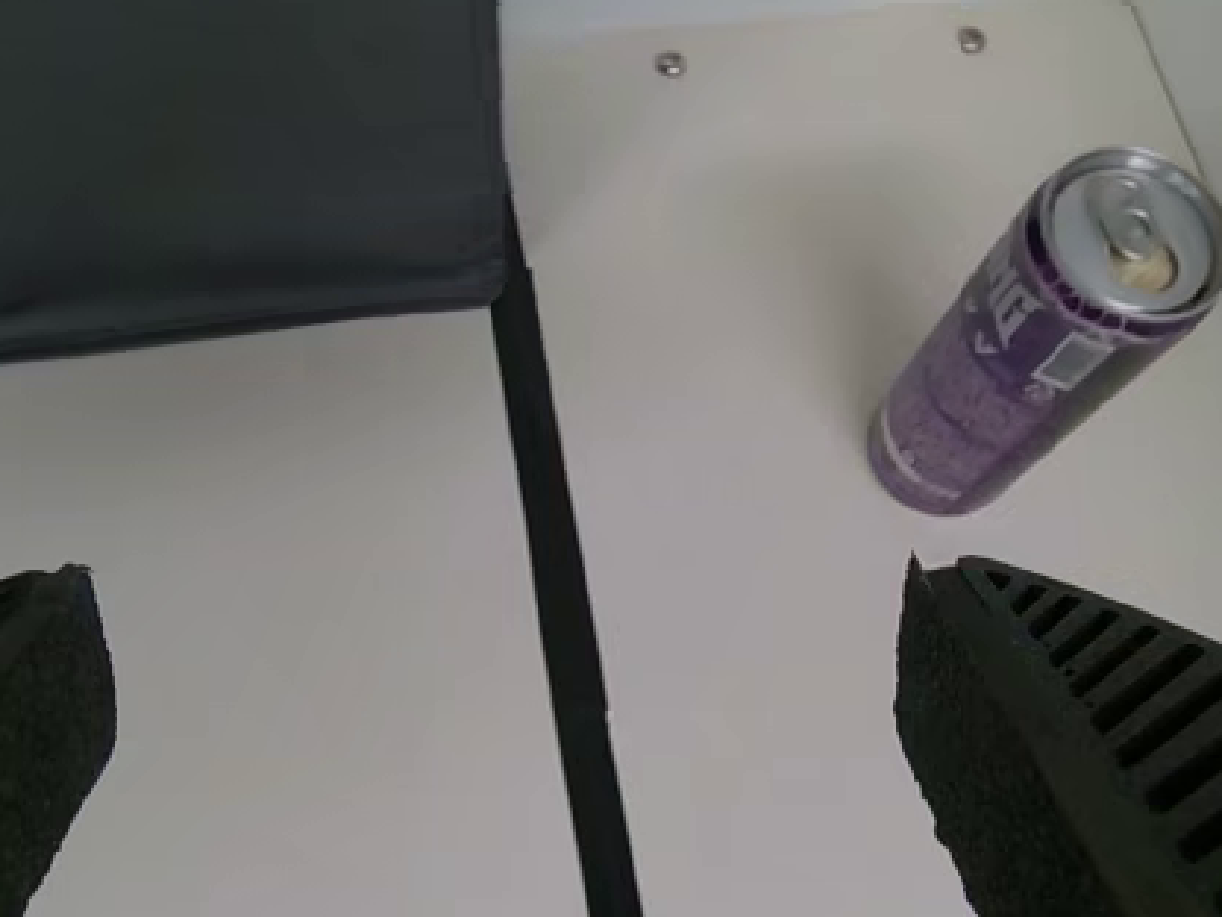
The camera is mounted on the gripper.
### To grasp the can, what opening width is needed in cm? Leave out the unit.
5.3

### What depth does the camera see the can at in cm? Leave out the unit.
30.6

